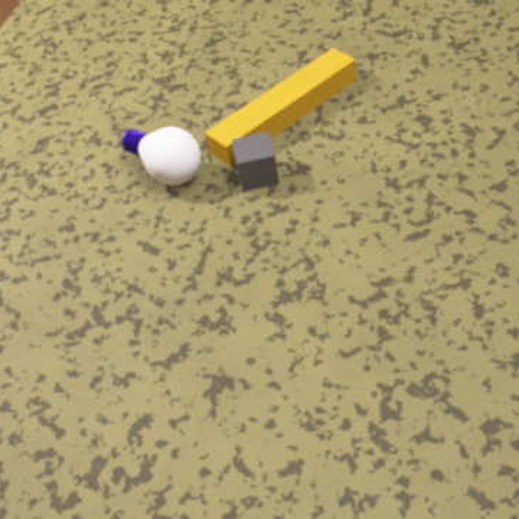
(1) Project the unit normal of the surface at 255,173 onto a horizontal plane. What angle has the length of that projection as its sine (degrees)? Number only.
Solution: 90
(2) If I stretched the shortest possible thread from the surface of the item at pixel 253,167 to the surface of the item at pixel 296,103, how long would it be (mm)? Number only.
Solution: 4
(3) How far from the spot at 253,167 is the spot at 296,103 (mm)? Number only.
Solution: 77
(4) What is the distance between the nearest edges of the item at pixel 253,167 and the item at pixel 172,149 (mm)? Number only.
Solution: 23
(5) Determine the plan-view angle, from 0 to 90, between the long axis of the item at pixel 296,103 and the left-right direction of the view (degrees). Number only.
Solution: 42
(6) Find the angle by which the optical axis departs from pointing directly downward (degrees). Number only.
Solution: 42
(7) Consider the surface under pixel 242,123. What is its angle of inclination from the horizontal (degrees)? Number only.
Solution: 1
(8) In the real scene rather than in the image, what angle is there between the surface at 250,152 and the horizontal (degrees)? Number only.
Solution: 1
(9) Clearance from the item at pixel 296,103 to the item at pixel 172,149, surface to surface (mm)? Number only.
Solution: 12
